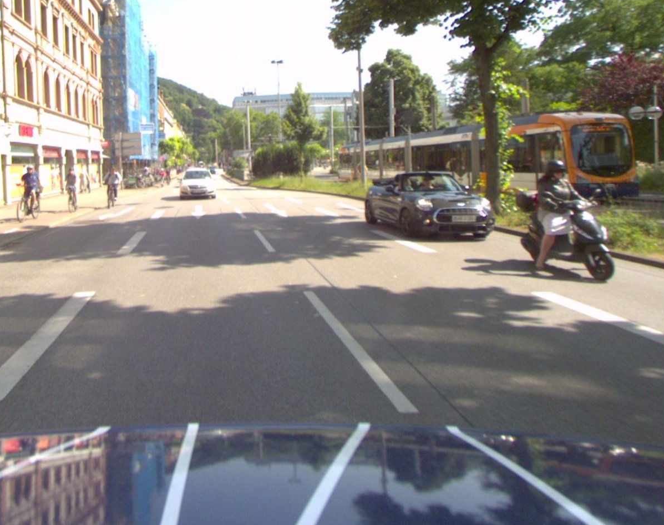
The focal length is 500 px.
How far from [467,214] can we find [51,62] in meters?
25.5

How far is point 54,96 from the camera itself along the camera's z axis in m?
26.0

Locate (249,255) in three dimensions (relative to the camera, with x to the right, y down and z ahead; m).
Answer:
(-1.55, -0.11, 9.45)

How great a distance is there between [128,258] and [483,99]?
9.96 meters

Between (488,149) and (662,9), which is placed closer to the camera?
(488,149)

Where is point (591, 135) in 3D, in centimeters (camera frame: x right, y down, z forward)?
(839, -446, 1955)

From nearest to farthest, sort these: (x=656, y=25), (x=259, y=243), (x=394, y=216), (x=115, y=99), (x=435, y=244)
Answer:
(x=259, y=243) → (x=435, y=244) → (x=394, y=216) → (x=115, y=99) → (x=656, y=25)

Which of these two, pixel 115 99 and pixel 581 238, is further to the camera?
pixel 115 99

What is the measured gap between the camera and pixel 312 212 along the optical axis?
689 inches

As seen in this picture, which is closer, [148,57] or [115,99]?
[115,99]

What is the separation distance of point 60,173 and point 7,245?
20651 millimetres

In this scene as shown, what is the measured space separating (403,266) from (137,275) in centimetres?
431

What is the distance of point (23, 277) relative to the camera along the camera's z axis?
7397 mm

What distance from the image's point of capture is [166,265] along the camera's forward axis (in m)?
8.45

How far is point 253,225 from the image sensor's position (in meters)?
13.8

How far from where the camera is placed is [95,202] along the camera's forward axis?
22996 mm

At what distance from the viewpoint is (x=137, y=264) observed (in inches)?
334

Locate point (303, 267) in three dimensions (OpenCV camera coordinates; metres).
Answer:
(-0.52, 0.07, 8.50)

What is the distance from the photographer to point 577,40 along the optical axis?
57406 millimetres

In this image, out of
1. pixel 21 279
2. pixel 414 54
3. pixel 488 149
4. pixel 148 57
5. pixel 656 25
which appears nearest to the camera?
pixel 21 279

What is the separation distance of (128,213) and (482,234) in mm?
12129

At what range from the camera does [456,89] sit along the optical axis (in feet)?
144

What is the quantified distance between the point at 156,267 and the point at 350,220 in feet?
26.0
